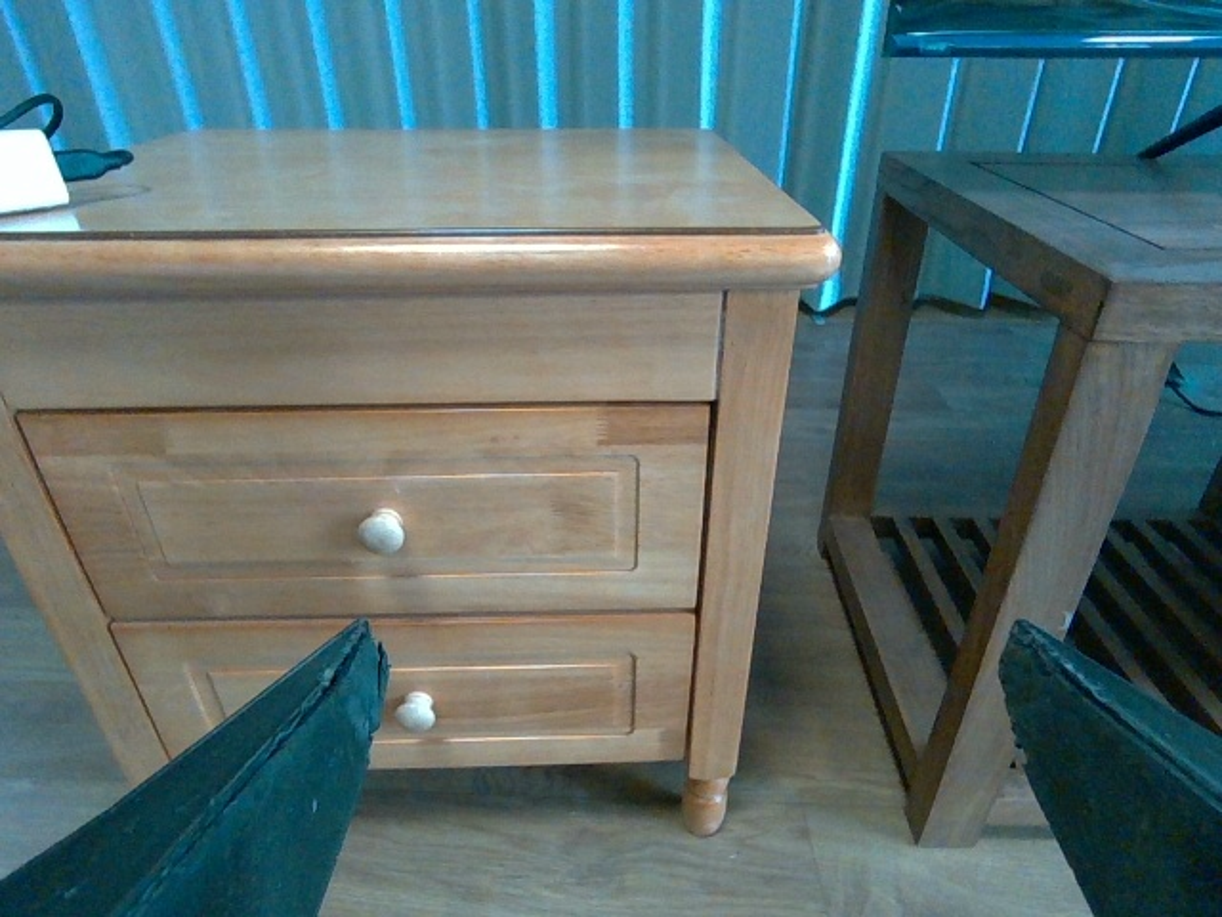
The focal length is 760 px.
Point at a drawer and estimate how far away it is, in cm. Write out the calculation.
Position in the image: (201, 514)
Opposite edges: (61, 517), (700, 509)
Size in pixels = sqrt((700 - 61)^2 + (517 - 509)^2) = 639 px
Physical size: about 36.9 cm
Depth = focal length * physical size / size in pixels = 760 * 36.9 / 639 = 43.9 cm
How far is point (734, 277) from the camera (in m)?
0.362
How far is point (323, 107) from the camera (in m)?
1.424
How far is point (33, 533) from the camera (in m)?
0.437
